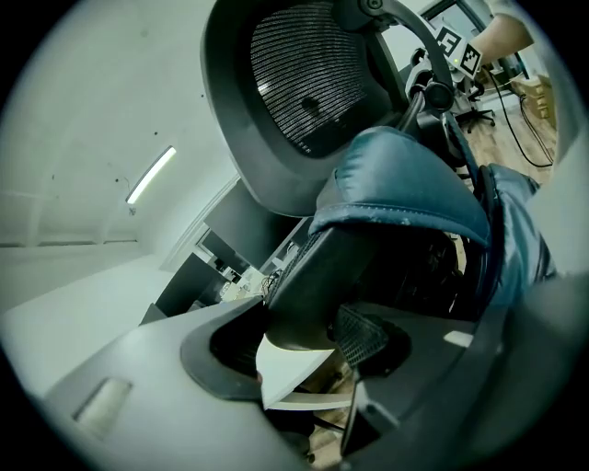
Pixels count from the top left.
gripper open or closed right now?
It's at least partly open, with a visible gap between the two fingers.
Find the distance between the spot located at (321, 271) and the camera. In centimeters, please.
The spot located at (321, 271) sits about 9 centimeters away.
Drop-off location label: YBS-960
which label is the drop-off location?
The drop-off location is labelled YBS-960.
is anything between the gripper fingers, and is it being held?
A dark, blocky part shows between the fingers, but I can't tell whether they're actually gripping it.
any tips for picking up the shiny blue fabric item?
Pinch a loose fold and lift slowly so it doesn't snag on the chair.
